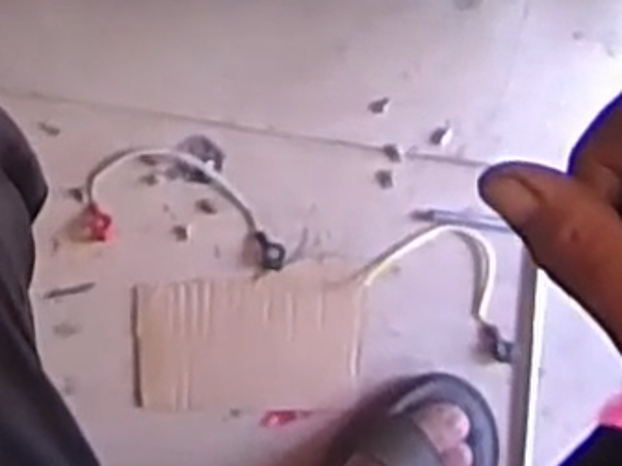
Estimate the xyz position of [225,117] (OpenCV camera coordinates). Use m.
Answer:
(-0.064, -0.087, 0.905)

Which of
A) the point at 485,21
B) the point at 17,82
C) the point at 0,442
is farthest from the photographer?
the point at 485,21

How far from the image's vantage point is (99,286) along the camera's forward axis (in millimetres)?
875

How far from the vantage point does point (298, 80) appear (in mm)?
920

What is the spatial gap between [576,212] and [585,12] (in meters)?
0.69

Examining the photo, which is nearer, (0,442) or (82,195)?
(0,442)

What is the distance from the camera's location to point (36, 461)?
1.525ft

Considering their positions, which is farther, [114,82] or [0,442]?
[114,82]

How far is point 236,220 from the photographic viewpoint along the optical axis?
2.963 feet

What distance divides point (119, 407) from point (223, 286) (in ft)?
0.39

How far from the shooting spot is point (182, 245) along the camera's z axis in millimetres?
892

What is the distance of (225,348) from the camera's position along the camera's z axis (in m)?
0.90

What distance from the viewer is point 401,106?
94.5 centimetres

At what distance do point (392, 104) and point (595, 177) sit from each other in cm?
61.2

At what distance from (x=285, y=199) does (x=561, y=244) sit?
590 mm

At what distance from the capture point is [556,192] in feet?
1.08

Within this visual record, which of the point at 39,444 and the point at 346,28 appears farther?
the point at 346,28

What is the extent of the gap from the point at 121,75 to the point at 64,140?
6.4 centimetres

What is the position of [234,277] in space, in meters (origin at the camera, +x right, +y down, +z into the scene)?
(-0.057, 0.033, 0.904)

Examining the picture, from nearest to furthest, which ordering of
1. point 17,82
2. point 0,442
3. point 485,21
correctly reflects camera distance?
point 0,442 < point 17,82 < point 485,21

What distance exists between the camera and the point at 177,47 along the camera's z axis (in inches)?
34.97

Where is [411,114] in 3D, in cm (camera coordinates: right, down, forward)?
(7.7, -9.2, 94.8)

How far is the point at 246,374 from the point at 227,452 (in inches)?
2.31
